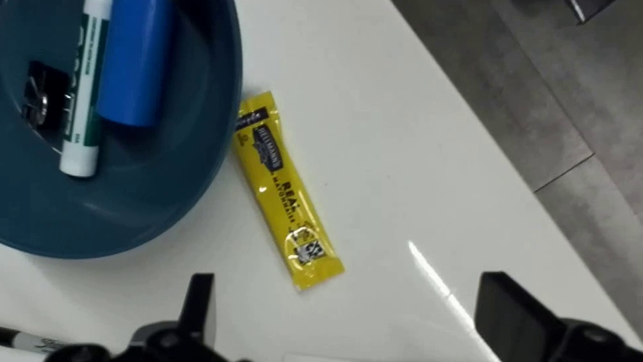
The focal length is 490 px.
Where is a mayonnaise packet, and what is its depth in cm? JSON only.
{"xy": [287, 190], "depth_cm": 26.3}
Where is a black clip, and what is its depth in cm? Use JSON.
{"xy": [43, 97], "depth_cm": 25.9}
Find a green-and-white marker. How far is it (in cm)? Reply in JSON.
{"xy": [88, 83], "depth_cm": 24.8}
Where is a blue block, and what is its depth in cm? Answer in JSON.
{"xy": [136, 57], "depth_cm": 23.3}
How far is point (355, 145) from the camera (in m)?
0.255
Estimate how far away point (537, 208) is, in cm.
24.9
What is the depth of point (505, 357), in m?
0.142
